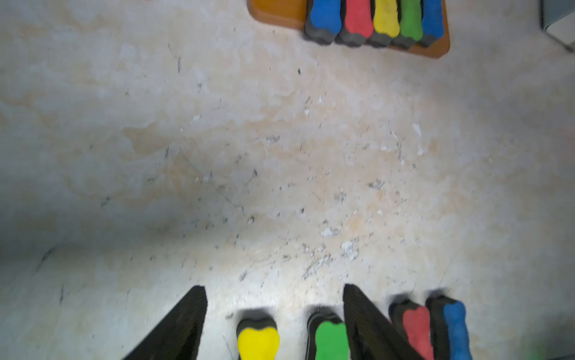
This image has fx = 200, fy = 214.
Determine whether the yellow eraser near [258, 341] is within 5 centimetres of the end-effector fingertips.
Nope.
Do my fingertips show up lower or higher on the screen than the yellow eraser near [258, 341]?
Higher.
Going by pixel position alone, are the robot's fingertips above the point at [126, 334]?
Yep.
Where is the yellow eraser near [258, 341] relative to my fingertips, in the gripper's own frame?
Left 1.7 centimetres, then down 10.7 centimetres, then forward 3.5 centimetres.
